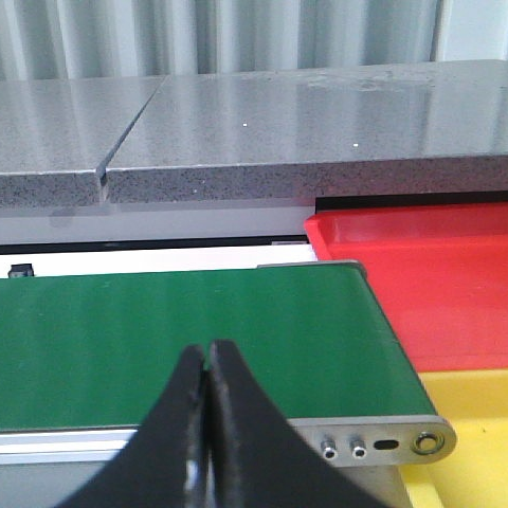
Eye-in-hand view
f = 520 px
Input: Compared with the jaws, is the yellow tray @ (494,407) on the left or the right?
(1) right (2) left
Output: 1
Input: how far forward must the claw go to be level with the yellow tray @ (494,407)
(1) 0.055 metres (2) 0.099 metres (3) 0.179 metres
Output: 3
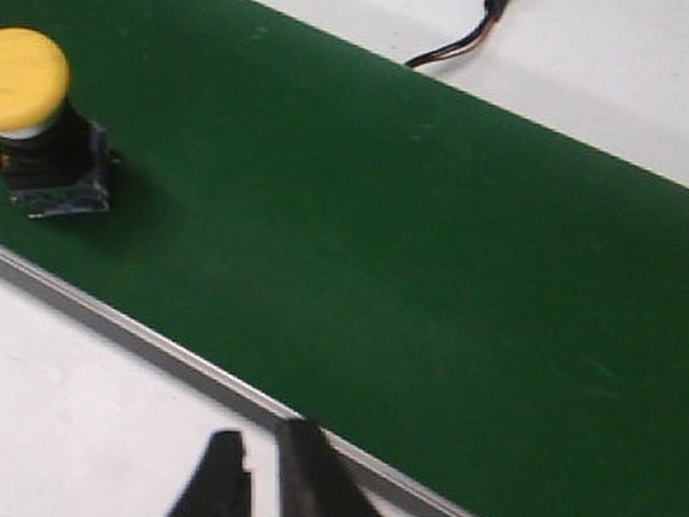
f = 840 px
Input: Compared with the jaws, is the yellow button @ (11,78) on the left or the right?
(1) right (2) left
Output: 2
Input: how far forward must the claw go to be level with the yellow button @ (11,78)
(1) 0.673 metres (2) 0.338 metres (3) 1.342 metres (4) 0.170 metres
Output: 4
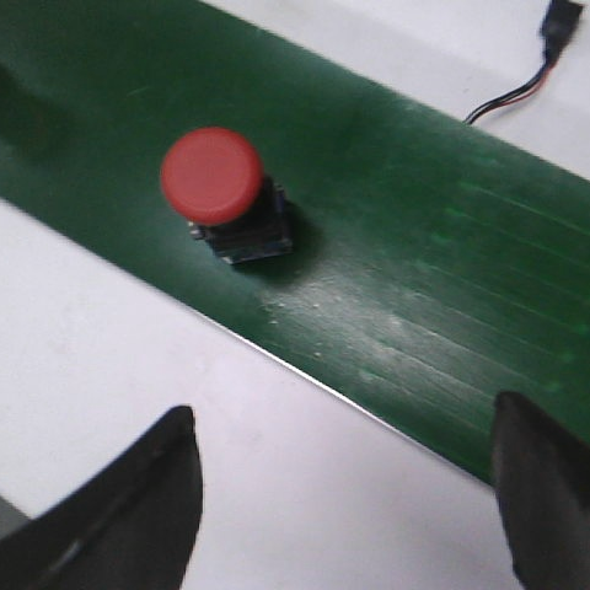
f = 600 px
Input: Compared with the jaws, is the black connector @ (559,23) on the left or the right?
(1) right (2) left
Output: 1
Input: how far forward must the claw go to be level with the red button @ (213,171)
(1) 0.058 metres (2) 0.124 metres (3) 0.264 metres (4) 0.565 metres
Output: 2
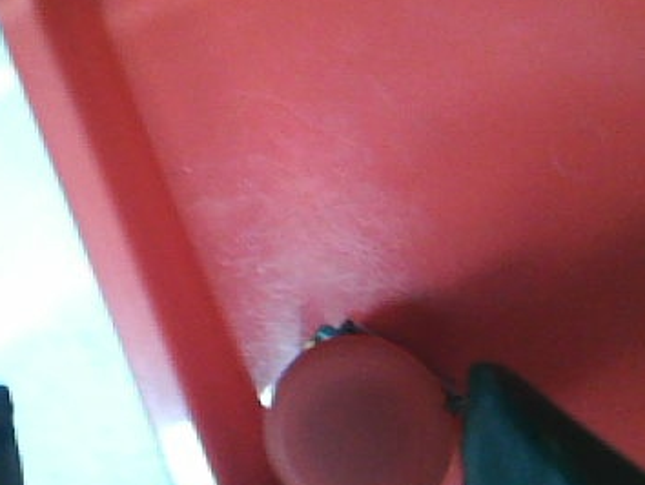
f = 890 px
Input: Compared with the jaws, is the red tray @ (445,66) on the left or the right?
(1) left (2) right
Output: 2
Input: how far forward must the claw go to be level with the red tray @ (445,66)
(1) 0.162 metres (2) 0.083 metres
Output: 1
